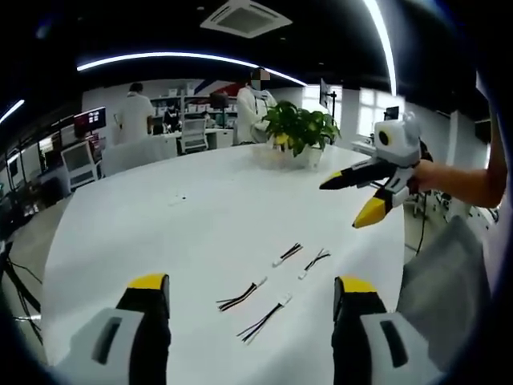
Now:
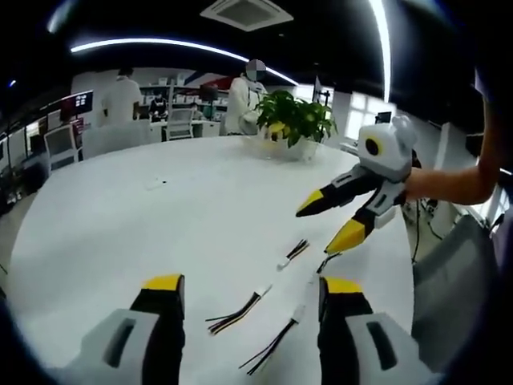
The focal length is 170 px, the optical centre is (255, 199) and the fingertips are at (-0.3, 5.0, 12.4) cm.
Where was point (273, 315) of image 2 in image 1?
[266, 300]
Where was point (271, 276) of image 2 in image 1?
[267, 271]
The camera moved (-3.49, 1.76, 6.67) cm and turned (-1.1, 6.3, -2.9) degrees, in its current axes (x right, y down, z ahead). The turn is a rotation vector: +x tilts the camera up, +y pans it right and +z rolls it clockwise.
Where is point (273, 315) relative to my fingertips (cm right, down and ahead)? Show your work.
Same point in image 1: (266, 300)
Lens distortion: too large to triangulate
Depth by eye ≈ 14.9 cm
Right of the camera ≈ 2.0 cm
Down from the camera ≈ 12.4 cm
From the fingertips = (right, down, depth) - fingertips = (2.0, 12.4, 14.9) - (-0.3, 5.0, 12.4) = (2.3, 7.4, 2.5) cm
Between the fingers? no
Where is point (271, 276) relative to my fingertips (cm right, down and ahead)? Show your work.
Same point in image 1: (267, 271)
Lens distortion: small
With the camera's turn undone = (267, 271) rotated by (1.1, -6.3, 2.9) degrees = (245, 267)
Disparity in x = 245 - 271 = -26 px
Pixels from centre = 245 - 255 = -10 px
Depth = (focal length × move right - pixels from centre × move ahead) / disparity = (170 × (-3.49) - (-10) × 6.67) / (-26) = (-593.3 - (-66.7)) / (-26) = -526.6 / (-26) = 20.3 cm
Right of the camera ≈ 2.1 cm
Down from the camera ≈ 9.9 cm
From the fingertips = (right, down, depth) - fingertips = (2.1, 9.9, 20.3) - (-0.3, 5.0, 12.4) = (2.4, 4.9, 7.9) cm
Between the fingers? no
